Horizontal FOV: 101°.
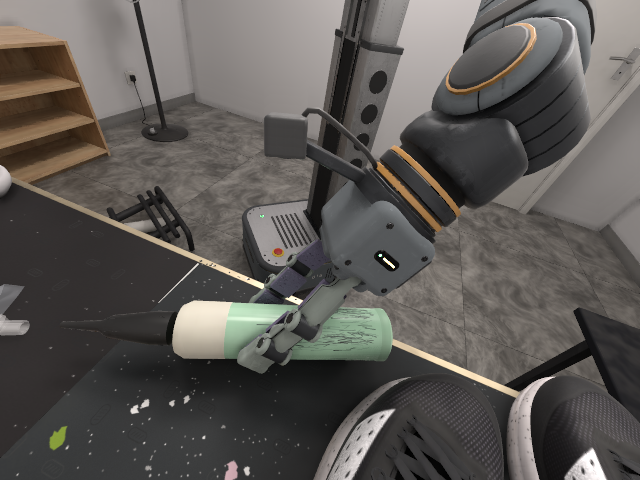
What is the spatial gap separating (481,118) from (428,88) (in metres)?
2.220

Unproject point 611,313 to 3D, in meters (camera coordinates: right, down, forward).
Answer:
(1.613, 0.407, 1.471)

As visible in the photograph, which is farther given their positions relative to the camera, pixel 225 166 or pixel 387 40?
pixel 225 166

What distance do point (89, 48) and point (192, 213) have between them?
1357 mm

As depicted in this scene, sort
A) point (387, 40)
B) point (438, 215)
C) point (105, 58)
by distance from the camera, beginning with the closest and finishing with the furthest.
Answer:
point (438, 215)
point (387, 40)
point (105, 58)

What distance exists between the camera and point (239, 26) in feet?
7.028

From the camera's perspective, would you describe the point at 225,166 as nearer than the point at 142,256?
No

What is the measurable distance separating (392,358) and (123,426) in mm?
238

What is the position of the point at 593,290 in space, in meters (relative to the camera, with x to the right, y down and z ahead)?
(1.634, 0.302, 1.588)

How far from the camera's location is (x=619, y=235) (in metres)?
1.956

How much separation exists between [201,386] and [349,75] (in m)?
0.824

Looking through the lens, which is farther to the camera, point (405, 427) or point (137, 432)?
point (137, 432)

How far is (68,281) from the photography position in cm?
27.9

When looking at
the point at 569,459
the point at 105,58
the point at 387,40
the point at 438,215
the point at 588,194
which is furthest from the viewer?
the point at 588,194

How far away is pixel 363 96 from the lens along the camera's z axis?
2.490 feet

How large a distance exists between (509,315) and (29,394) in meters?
1.653

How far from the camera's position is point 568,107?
12.9 cm

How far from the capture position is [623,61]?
147.9 cm

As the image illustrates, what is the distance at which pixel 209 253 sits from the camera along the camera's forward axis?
1.300 metres

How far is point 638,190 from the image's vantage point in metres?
1.885

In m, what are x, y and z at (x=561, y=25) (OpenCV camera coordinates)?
(0.114, -0.101, 0.125)

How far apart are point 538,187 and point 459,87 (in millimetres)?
2447

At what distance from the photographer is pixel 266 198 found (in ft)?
5.590
